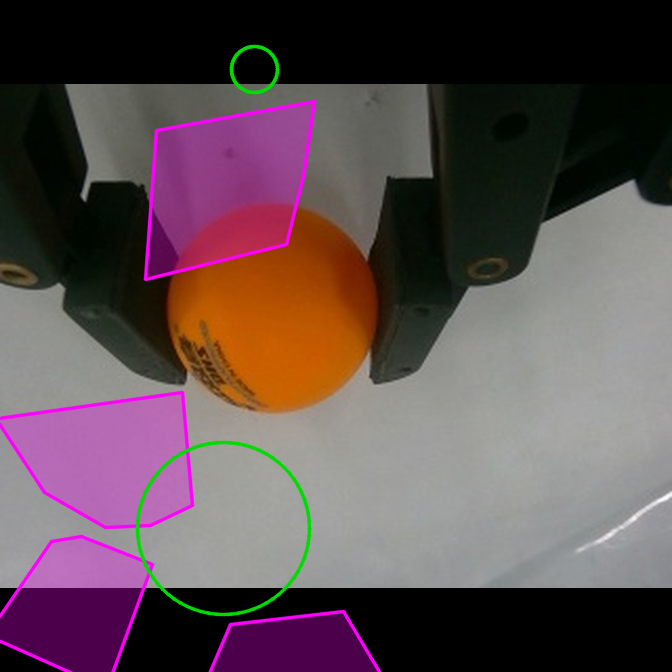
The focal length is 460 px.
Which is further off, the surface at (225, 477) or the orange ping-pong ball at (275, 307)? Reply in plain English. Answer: I think the surface at (225, 477).
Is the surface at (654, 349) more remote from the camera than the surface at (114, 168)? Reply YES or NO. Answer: YES
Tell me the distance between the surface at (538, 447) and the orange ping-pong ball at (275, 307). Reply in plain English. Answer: roughly 3.8 in
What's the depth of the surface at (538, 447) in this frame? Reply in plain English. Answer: Looks like 5.3 in.
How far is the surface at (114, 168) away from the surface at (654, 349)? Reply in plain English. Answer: That's roughly 5.9 in.
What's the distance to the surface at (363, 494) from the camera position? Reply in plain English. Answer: Somewhere near 5.1 in.
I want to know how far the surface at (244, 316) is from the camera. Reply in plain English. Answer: 3.1 in.
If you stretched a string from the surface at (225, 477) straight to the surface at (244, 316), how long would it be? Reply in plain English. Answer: roughly 2.4 in
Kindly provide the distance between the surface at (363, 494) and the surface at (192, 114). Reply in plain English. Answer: I get 4.2 in.
